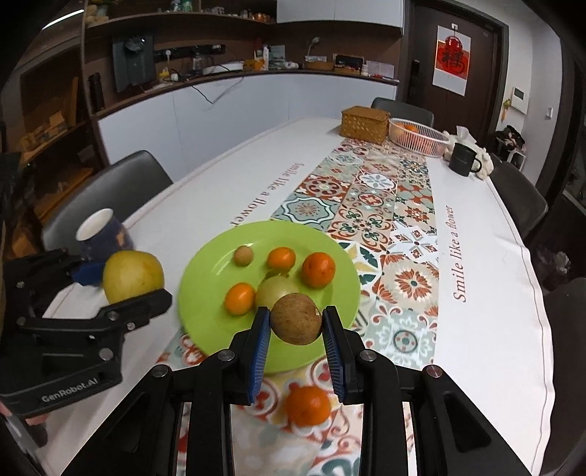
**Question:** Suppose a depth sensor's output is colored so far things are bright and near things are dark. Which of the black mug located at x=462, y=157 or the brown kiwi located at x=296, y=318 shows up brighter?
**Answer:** the black mug

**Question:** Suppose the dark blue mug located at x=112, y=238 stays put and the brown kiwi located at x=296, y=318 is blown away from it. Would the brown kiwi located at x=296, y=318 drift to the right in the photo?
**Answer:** yes

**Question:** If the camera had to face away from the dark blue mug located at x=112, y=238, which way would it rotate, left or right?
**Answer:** right

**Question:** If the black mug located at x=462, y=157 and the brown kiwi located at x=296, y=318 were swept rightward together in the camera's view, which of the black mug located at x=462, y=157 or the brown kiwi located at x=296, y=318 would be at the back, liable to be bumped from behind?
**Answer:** the brown kiwi

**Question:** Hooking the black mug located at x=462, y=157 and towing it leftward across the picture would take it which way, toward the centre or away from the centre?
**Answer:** toward the centre

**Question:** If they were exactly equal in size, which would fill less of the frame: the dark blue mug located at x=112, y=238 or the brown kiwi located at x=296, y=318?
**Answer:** the dark blue mug

